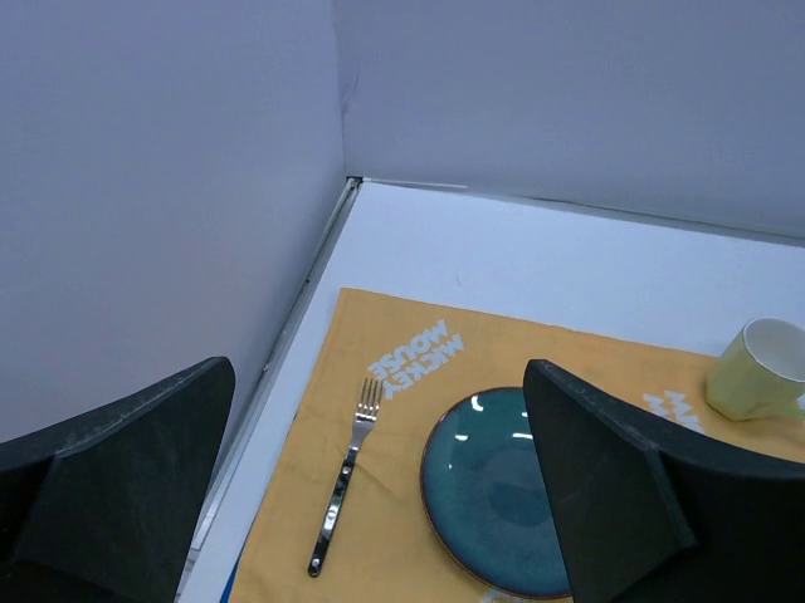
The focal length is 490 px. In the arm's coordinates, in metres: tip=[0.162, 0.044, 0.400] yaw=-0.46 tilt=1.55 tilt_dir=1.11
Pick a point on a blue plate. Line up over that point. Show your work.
Blue plate: pixel (484, 499)
Where the gripper would land: (402, 588)
Error right in the image ≈ 0.085 m
Error up in the image ≈ 0.080 m
Image right, in the arm's axes = (cos(yaw), sin(yaw)) = (cos(-0.46), sin(-0.46)) = (0.896, -0.444)
Image up, in the arm's axes = (-sin(yaw), cos(yaw)) = (0.444, 0.896)
Move = error right · image right + error up · image up = 0.085 · (0.896, -0.444) + 0.080 · (0.444, 0.896) = (0.112, 0.034) m
Goal = tip + move = (0.162, 0.044) + (0.112, 0.034) = (0.274, 0.078) m
Length of the move = √(0.112² + 0.034²) = 0.117 m
Lined up already (within 0.02 m)? 0.117 ≥ 0.02, so no
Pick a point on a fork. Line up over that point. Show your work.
Fork: pixel (367, 408)
Where the gripper would land: (402, 588)
Error right in the image ≈ -0.039 m
Error up in the image ≈ 0.186 m
Image right, in the arm's axes = (cos(yaw), sin(yaw)) = (cos(-0.46), sin(-0.46)) = (0.896, -0.444)
Image up, in the arm's axes = (-sin(yaw), cos(yaw)) = (0.444, 0.896)
Move = error right · image right + error up · image up = -0.039 · (0.896, -0.444) + 0.186 · (0.444, 0.896) = (0.048, 0.184) m
Goal = tip + move = (0.162, 0.044) + (0.048, 0.184) = (0.210, 0.228) m
Length of the move = √(0.048² + 0.184²) = 0.190 m
Lined up already (within 0.02 m)? 0.190 ≥ 0.02, so no
